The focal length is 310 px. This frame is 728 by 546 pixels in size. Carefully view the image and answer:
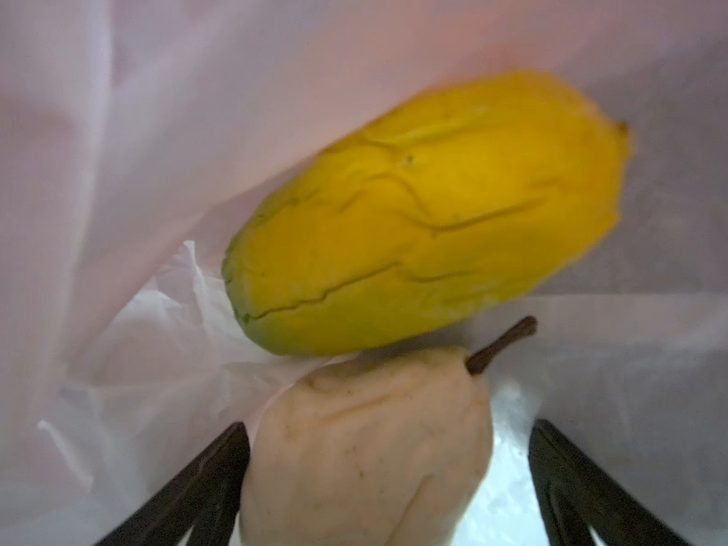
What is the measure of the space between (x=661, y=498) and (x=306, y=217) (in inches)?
4.52

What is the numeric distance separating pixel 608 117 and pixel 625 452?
83mm

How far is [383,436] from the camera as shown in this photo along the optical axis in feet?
0.239

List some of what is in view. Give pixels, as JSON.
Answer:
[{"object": "mango", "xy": [426, 213]}]

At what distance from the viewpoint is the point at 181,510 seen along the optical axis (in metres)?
0.069

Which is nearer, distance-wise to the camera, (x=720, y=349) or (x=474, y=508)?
(x=720, y=349)

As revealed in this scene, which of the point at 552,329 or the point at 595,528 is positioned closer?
the point at 595,528

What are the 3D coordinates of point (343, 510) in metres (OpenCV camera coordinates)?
(-0.004, 0.050, 0.071)

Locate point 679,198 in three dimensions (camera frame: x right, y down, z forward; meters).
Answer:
(0.071, -0.016, 0.063)

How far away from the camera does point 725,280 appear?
0.062m

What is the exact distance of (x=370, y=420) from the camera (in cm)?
7.4

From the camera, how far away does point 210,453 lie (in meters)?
0.083

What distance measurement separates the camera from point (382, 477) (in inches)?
2.81

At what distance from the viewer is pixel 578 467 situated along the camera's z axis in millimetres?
70

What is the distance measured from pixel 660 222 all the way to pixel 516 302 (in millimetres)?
38

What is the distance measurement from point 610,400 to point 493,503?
0.181ft

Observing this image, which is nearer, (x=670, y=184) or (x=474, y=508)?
(x=670, y=184)

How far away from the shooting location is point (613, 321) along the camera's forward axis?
0.076 metres
